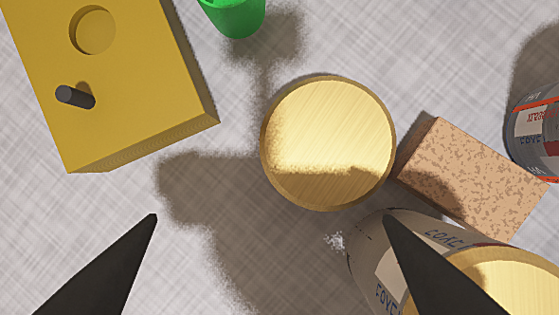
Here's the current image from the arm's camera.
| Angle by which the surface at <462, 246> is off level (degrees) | 89 |
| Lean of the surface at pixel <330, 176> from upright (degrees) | 90 |
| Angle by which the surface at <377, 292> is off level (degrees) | 90 |
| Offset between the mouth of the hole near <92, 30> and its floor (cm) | 0.7 |
